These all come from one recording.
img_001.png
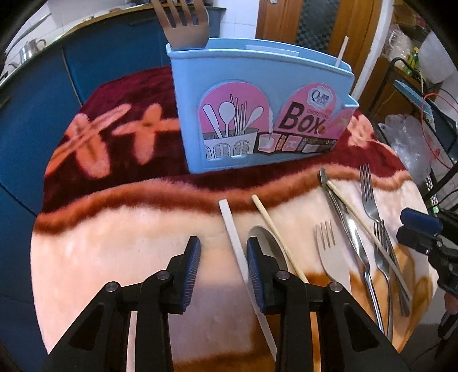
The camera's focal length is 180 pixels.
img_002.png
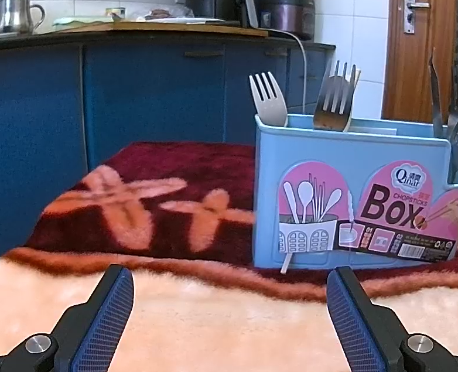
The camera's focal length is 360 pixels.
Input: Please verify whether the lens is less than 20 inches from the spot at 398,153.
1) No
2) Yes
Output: 2)
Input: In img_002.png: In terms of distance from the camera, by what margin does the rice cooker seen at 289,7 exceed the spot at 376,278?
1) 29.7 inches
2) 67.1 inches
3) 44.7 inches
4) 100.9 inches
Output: 3)
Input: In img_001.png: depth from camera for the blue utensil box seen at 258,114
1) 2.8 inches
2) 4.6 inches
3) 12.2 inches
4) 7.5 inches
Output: 2)
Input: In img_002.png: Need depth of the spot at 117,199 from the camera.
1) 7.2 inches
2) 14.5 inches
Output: 2)
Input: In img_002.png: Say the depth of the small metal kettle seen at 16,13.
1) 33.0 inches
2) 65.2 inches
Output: 1)
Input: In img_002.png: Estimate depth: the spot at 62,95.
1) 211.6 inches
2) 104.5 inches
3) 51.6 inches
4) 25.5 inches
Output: 4)
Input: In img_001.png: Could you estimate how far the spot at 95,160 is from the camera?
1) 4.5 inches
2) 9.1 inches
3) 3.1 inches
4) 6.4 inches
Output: 4)
